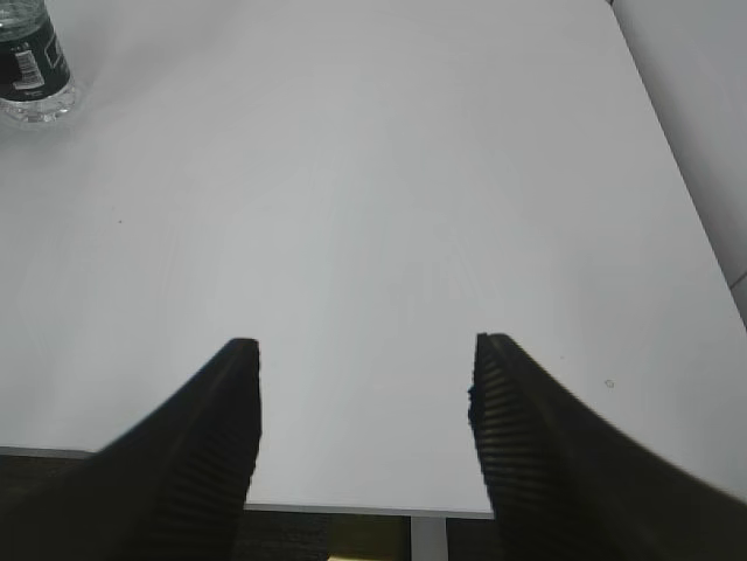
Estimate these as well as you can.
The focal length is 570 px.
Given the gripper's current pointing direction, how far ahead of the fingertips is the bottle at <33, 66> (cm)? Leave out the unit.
32.2
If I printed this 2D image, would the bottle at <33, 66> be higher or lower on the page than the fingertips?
higher
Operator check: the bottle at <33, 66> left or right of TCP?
left
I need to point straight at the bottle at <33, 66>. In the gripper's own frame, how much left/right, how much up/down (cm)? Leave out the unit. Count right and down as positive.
[-22.5, -3.0]
